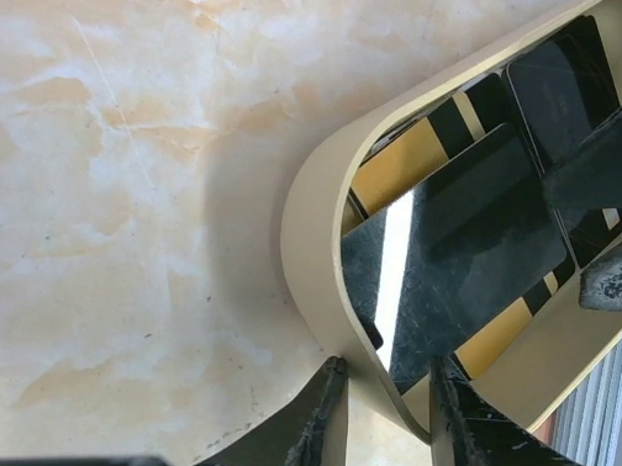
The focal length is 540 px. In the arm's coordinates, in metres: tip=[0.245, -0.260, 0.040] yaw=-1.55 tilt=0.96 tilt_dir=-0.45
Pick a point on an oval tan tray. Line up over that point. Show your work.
Oval tan tray: pixel (569, 335)
Going straight down, the gripper lands at: (339, 351)
Gap right in the picture: about 0.080 m
Gap up in the picture: about 0.003 m
Picture right, in the arm's axes = (cos(yaw), sin(yaw)) = (cos(-1.55), sin(-1.55)) = (0.021, -1.000)
Picture up, in the arm's axes = (-sin(yaw), cos(yaw)) = (1.000, 0.021)
Move = gap right * picture right + gap up * picture up = 0.080 * (0.021, -1.000) + 0.003 * (1.000, 0.021) = (0.005, -0.080) m
Target = tip + move = (0.245, -0.260) + (0.005, -0.080) = (0.250, -0.340) m
Distance to move = sqrt(0.005^2 + (-0.080)^2) = 0.080 m
Already lined up (within 0.02 m)? 0.080 >= 0.02, so no
